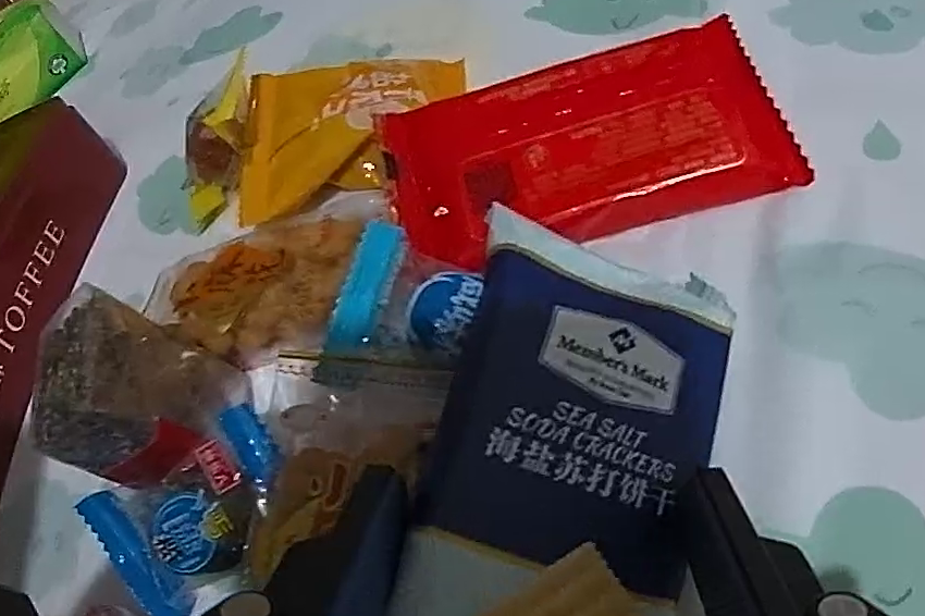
Prompt: quick check: the red packet near (x=660, y=127) or the navy soda cracker pack near (x=539, y=584) closer to cam?
Response: The navy soda cracker pack.

Prompt: Give an estimate of the distance between the navy soda cracker pack near (x=539, y=584) and the red packet near (x=660, y=127). Answer in cm.
Response: 11.9 centimetres.

Prompt: Longest visible extent of the red packet near (x=660, y=127) (cm)?
Response: 10.8 centimetres.

